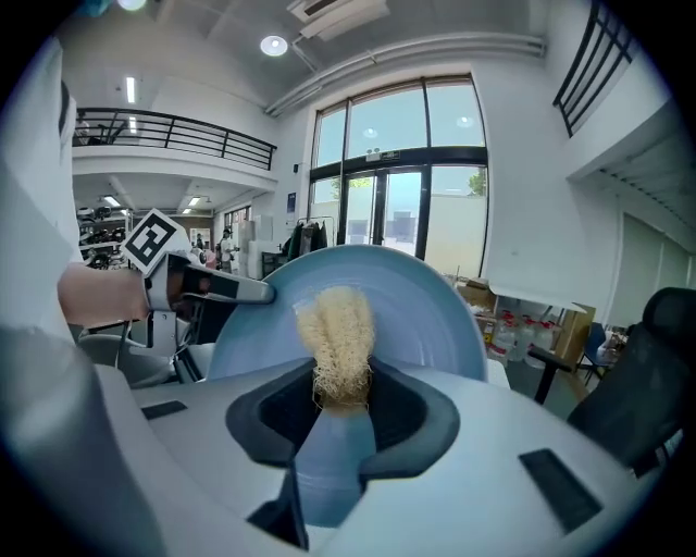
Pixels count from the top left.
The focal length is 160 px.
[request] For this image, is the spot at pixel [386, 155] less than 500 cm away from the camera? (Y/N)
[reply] Y
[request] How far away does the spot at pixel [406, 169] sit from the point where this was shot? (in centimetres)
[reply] 241.1 cm
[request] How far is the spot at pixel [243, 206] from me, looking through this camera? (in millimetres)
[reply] 4927 mm
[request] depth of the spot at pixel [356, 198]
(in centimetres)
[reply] 300.6 cm
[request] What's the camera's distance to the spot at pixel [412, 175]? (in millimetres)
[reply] 2382 mm
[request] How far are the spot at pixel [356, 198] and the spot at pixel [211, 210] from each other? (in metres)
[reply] 6.263 m
